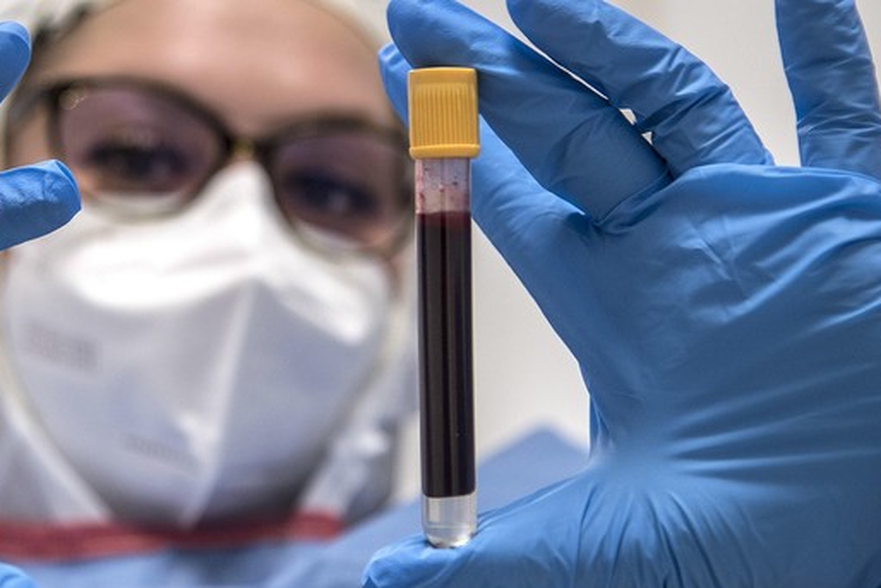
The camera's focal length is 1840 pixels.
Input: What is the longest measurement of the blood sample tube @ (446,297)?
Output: I'd say 10.4 cm.
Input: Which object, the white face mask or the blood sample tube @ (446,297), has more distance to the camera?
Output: The white face mask, I'd say.
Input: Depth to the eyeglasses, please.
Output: It's roughly 61.5 cm from the lens.
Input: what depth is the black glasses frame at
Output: Around 61.5 cm.
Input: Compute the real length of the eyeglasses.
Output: It comes to about 13.7 cm.
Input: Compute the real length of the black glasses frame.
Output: 13.7 cm, roughly.
